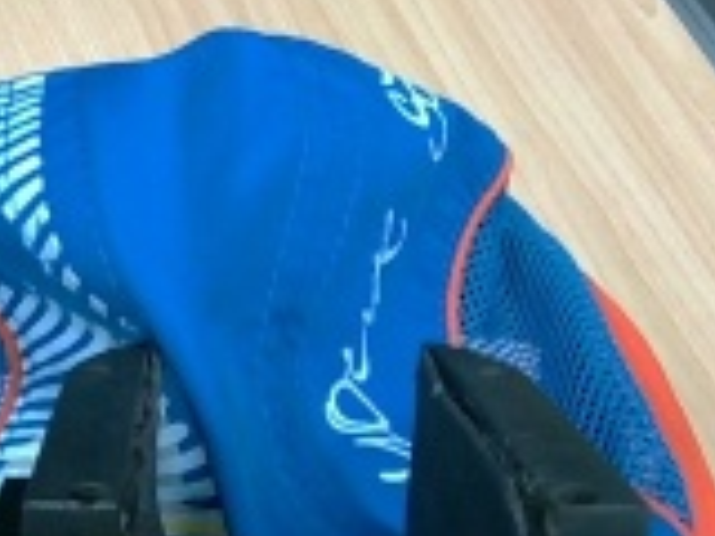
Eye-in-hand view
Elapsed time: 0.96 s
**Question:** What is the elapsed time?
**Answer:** 0.96 s

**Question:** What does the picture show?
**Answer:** A blue fabric item, which looks like a cap, with white script, mesh and orange-red trim lies on a light wood-grain surface, with two dark gripper fingers in front of it.

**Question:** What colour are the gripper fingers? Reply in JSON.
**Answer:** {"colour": "black"}

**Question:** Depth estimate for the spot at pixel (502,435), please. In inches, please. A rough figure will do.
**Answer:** 3 inches.

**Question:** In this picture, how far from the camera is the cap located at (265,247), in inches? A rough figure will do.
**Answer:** Approximately 6 inches.

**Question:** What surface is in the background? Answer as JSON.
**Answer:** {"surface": "light wood-grain"}

